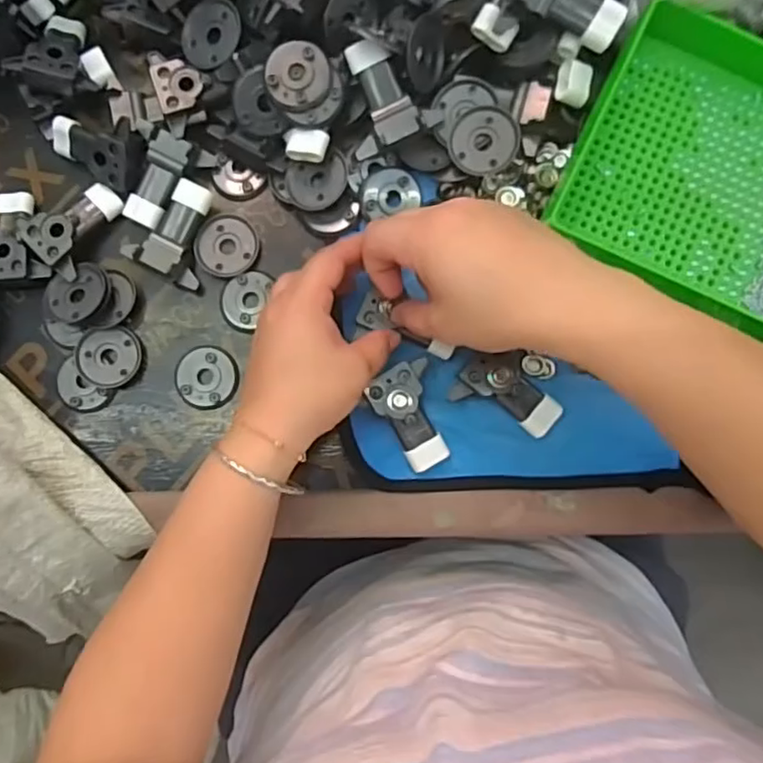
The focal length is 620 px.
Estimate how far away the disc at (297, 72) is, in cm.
37.8
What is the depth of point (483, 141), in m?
0.389
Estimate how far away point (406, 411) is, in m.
0.381
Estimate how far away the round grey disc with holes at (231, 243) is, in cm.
41.8
